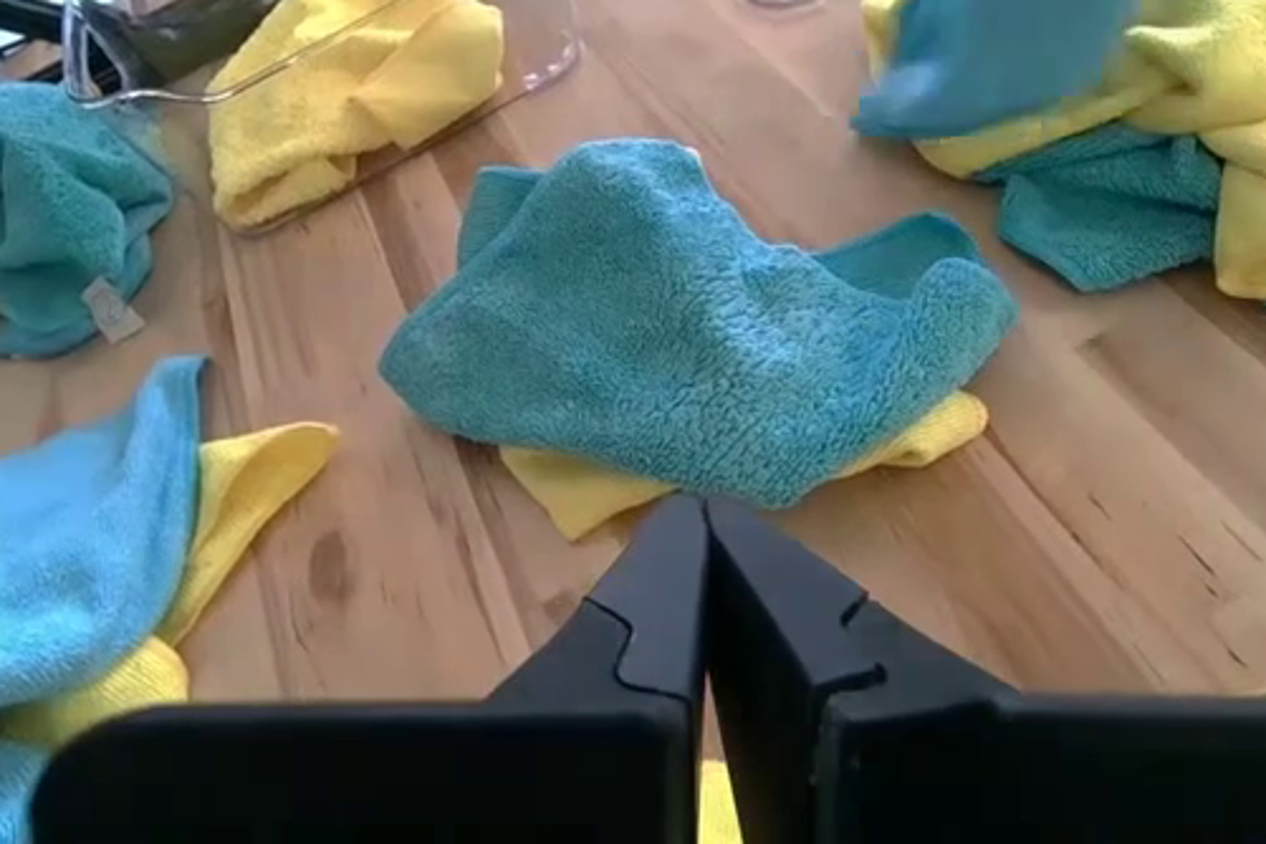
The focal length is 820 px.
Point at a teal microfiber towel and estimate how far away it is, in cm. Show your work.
Pixel: (648, 342)
Opposite edges: (460, 265), (963, 381)
Size in the image = √((963 − 460)² + (381 − 265)²) = 516 px
Actual size ≈ 20.0 cm
Depth = focal length × actual size / size in the image = 820 × 20.0 / 516 = 31.8 cm
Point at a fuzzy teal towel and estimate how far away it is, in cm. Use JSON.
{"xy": [1108, 211], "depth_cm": 30.6}
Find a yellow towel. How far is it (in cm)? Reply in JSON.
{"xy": [395, 74], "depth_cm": 44.4}
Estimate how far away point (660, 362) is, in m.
0.284
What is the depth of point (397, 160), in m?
0.464
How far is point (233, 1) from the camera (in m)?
0.574
